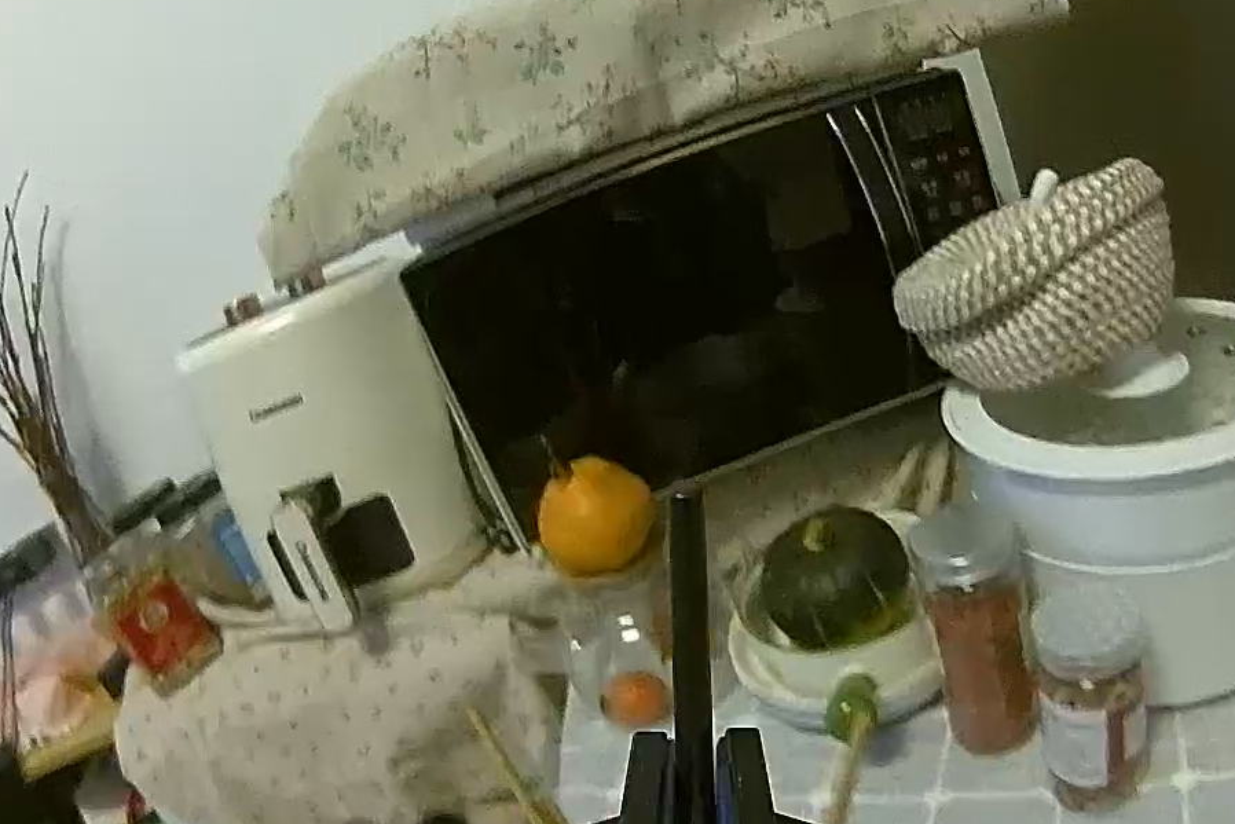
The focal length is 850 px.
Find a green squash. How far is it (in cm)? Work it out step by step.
Pixel: (835, 581)
Edge pixels: (810, 515), (853, 644)
Apparent size = √((853 - 810)² + (644 - 515)²) = 136 px
Actual size ≈ 8.8 cm
Distance from the camera = focal length · actual size / apparent size = 850 · 8.8 / 136 = 55.0 cm
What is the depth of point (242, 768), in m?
0.701
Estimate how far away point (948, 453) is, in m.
0.722
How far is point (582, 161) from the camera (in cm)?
55.1
